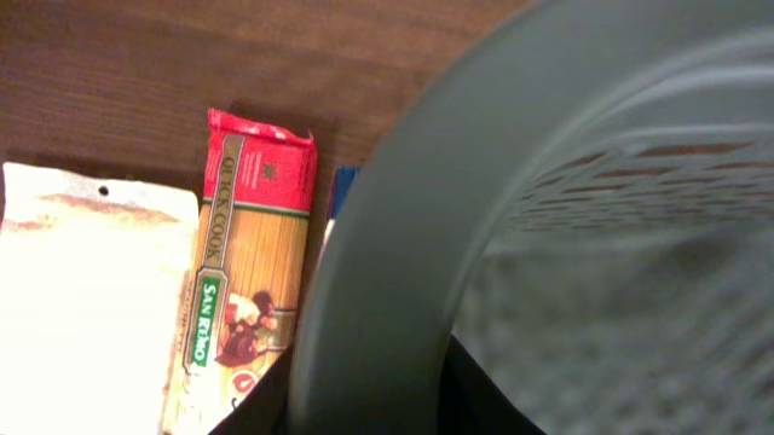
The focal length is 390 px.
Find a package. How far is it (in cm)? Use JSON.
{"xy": [261, 158], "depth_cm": 30.5}
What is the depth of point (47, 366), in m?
0.310
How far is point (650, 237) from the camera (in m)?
0.320
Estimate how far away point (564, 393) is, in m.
0.311
